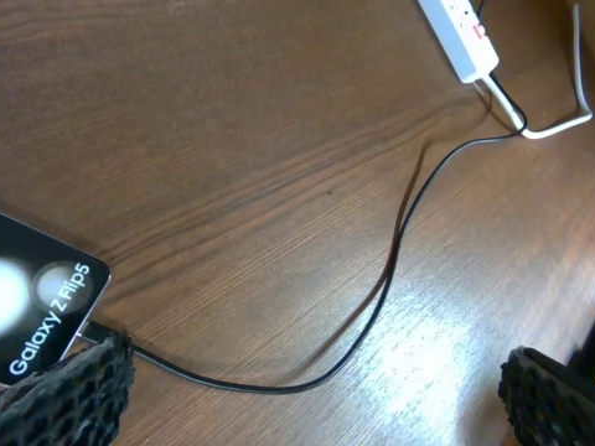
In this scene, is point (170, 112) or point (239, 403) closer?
point (239, 403)

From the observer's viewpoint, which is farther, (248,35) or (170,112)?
(248,35)

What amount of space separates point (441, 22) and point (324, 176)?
257 mm

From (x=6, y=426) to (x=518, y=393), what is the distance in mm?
100

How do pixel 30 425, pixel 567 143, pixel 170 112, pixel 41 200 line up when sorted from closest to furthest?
pixel 30 425 → pixel 41 200 → pixel 170 112 → pixel 567 143

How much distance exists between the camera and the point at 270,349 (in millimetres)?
270

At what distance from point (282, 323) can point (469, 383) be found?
19.3 centimetres

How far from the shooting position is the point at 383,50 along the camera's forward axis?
0.40 metres

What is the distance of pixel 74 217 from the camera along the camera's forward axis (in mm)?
235

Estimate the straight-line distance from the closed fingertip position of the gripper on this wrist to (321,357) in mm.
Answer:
202

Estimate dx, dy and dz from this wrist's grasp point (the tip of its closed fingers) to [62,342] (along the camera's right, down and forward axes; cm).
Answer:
(-12.5, 2.7, 11.8)

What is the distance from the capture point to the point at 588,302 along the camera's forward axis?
18.98 inches

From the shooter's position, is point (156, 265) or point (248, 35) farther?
point (248, 35)

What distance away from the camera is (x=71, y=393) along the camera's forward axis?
0.249 ft

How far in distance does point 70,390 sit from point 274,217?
22.4 centimetres

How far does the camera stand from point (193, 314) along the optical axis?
0.25 meters

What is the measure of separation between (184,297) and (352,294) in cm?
12.7

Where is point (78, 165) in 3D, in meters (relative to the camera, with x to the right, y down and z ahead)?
(-0.127, -0.034, 0.243)

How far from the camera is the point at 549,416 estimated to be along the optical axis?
0.08 metres

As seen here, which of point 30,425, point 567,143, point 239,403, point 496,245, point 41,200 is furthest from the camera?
point 567,143

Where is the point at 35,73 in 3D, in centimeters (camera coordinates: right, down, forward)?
(-15.3, -8.7, 24.4)

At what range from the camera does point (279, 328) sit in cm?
27.7

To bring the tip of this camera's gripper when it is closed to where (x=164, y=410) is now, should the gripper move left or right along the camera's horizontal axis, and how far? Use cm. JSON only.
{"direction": "left", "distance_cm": 8.1}

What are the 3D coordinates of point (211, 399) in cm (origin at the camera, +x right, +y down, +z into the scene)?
(-5.2, 10.7, 24.6)

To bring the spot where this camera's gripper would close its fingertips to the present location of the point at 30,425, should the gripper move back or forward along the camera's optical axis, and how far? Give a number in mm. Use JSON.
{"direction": "back", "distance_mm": 29}

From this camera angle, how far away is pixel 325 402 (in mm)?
280

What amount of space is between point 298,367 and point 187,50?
23.8cm
